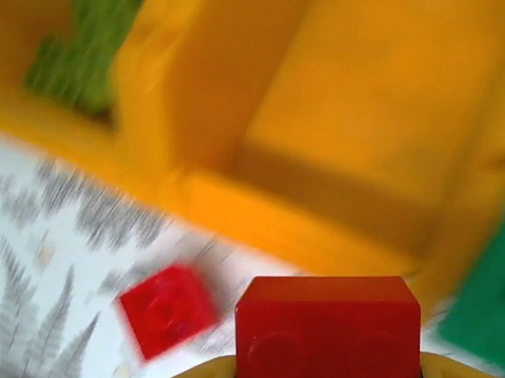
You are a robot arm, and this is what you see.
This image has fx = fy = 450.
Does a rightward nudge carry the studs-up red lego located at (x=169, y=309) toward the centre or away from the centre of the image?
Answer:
Toward the centre
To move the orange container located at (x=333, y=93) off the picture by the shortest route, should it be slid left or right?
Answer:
Right
